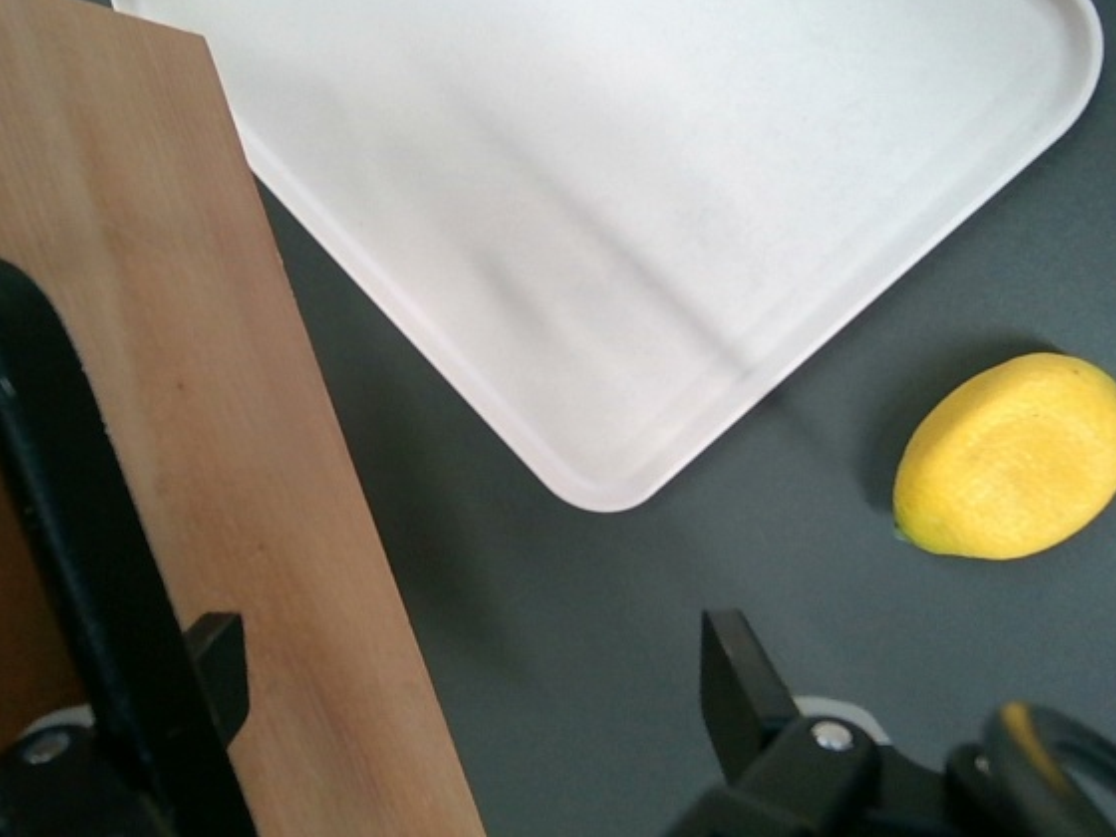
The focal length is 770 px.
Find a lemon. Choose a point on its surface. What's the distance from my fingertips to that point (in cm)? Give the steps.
Where the fingertips would meet: at (467, 623), depth ≈ 15.5 cm
Lemon: at (1015, 457), depth ≈ 25.5 cm
Forward = object depth − fingertip depth = 25.5 − 15.5 = 10.0 cm
Right of the fingertips ≈ 17.7 cm
Down from the fingertips ≈ -2.1 cm
Distance = √(forward² + right² + down²) = √(10.0² + 17.7² + (-2.1)²) = 20.4 cm
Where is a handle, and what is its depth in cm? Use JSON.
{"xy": [48, 457], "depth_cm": 9.7}
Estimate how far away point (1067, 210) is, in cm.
26.8
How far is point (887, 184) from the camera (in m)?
0.286
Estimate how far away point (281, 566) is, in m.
0.185
